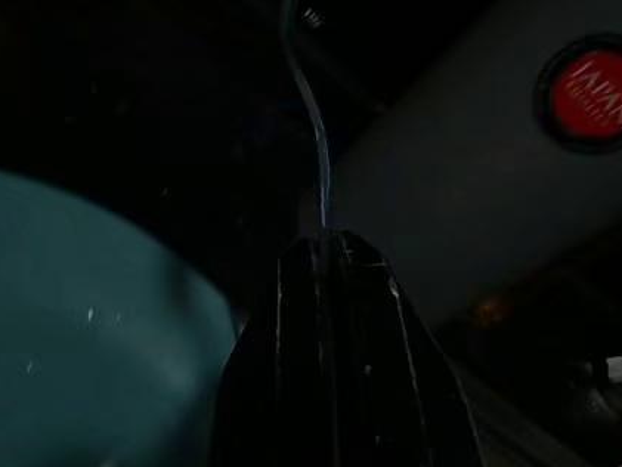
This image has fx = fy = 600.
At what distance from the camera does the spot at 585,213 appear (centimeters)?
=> 26.3 centimeters
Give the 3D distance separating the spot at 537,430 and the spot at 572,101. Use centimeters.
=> 25.0 centimeters
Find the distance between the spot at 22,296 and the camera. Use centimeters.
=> 16.4 centimeters
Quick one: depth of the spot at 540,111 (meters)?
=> 0.244 meters
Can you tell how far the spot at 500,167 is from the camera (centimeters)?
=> 25.9 centimeters
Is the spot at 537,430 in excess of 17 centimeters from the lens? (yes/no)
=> Yes
